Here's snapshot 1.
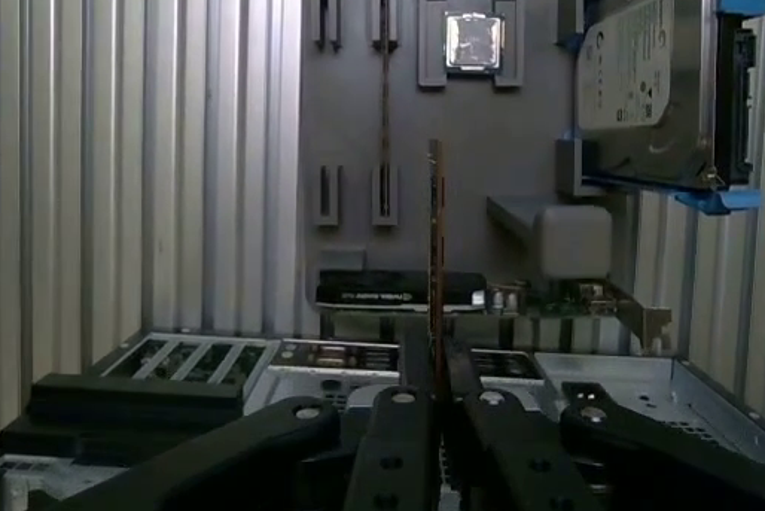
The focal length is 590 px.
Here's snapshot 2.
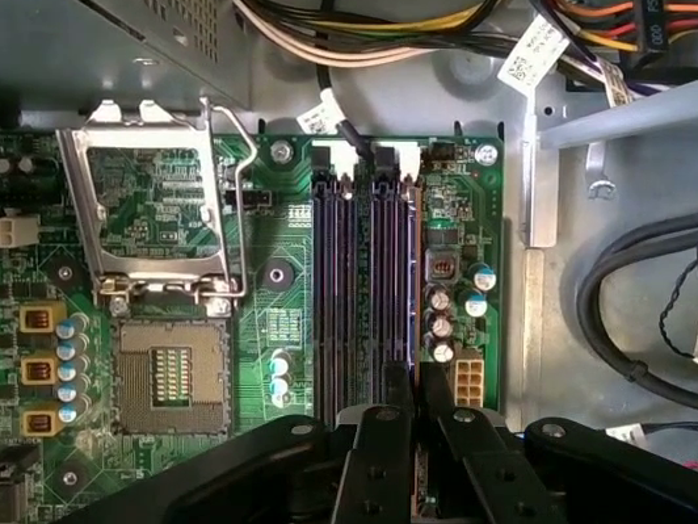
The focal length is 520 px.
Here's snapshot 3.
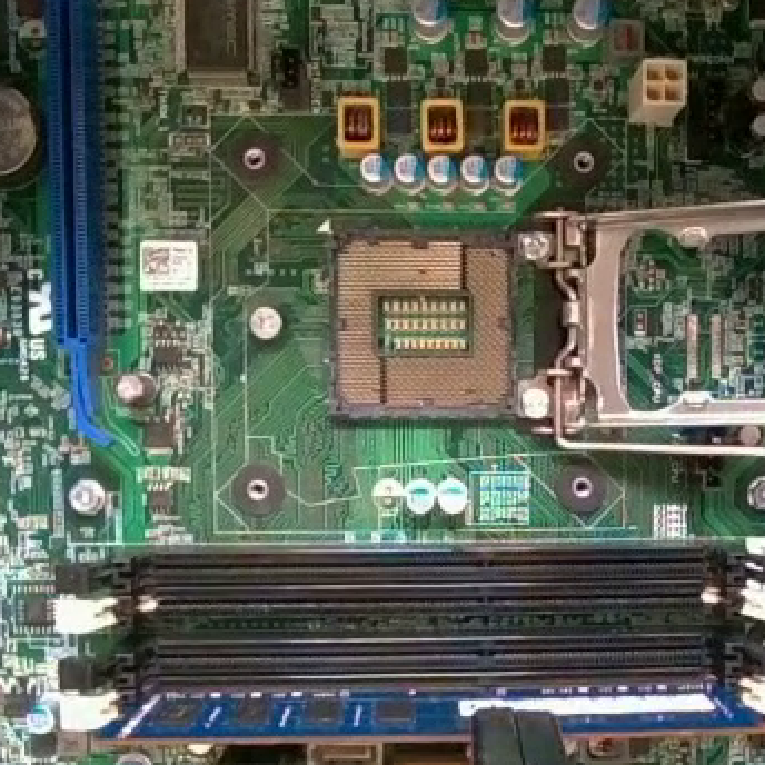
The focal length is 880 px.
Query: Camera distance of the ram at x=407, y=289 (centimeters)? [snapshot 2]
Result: The estimated depth of the ram at x=407, y=289 from the camera is 17.7 cm.
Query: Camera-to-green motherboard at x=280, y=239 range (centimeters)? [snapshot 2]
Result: The camera's distance to the green motherboard at x=280, y=239 comes out to 18.4 cm.
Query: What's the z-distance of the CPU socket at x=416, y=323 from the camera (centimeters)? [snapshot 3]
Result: The estimated depth of the CPU socket at x=416, y=323 from the camera is 20.2 cm.
